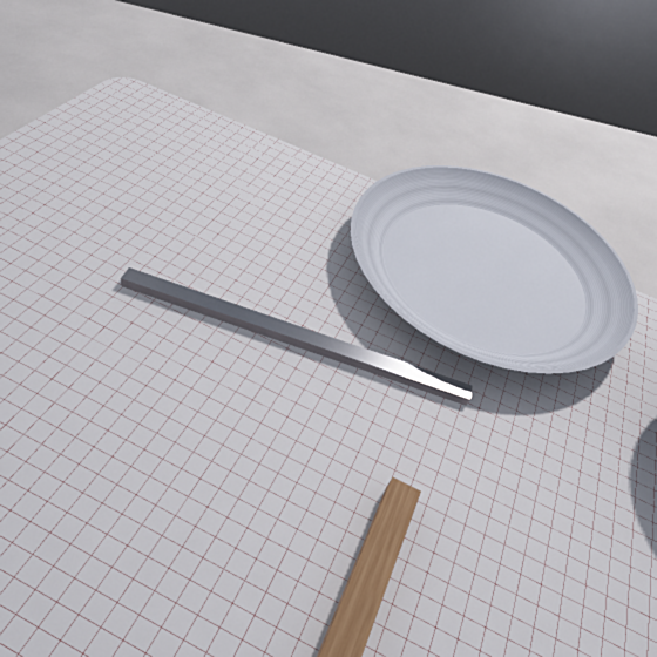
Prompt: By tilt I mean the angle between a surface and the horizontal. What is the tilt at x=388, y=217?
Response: 30 degrees

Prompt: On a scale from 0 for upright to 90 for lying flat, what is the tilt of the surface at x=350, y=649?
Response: 90 degrees

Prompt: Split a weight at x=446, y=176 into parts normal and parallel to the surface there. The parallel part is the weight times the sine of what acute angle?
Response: 37 degrees

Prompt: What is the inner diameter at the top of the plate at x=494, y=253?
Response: 17.0 cm

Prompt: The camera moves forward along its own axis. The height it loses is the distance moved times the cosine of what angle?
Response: 42 degrees

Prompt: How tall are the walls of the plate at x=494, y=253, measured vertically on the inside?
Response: 1.5 cm

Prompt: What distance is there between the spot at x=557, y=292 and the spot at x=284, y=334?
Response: 17.5 cm

